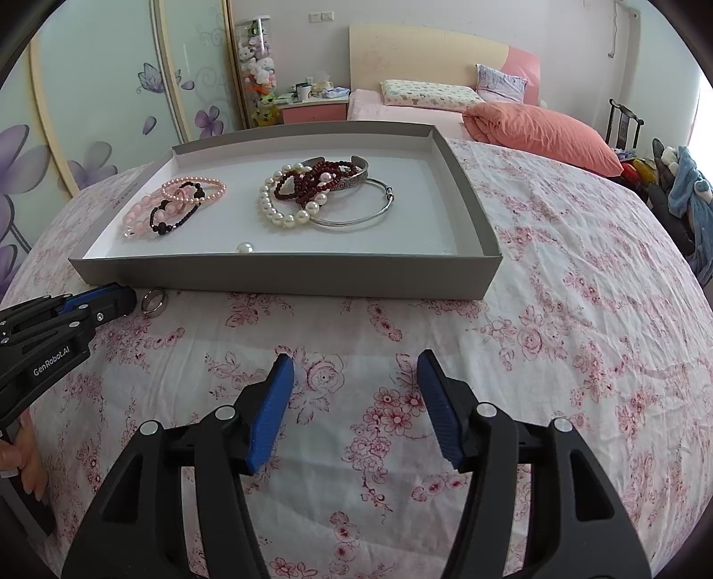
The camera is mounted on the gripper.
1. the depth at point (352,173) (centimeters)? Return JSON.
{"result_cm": 20.3}
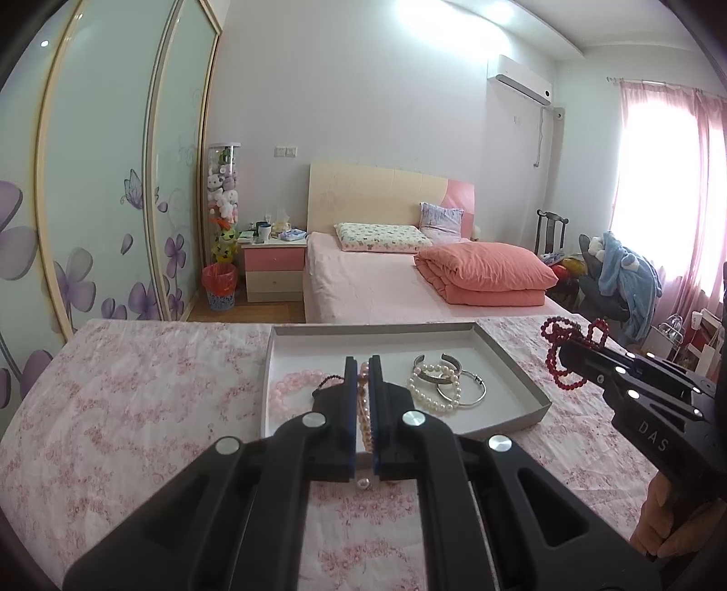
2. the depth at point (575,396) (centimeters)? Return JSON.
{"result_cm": 32.1}
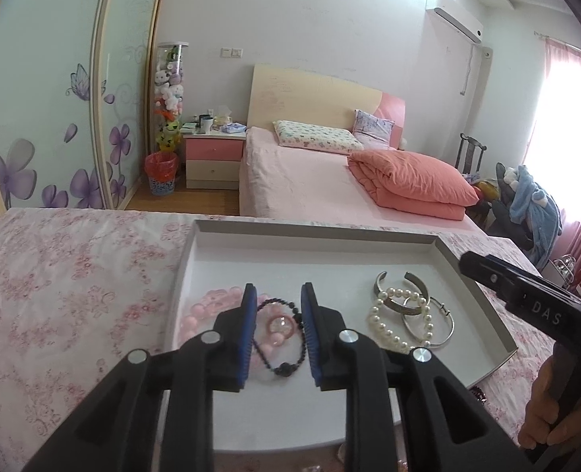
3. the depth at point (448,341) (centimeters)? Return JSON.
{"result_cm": 20.1}
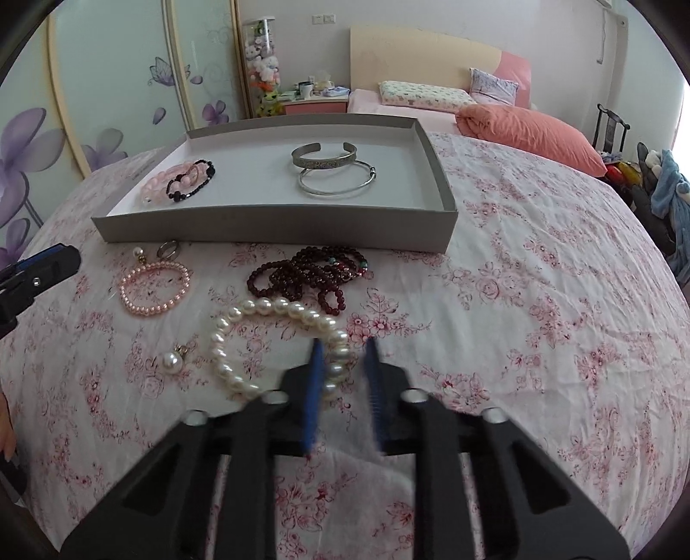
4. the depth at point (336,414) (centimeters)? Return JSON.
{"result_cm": 11.0}
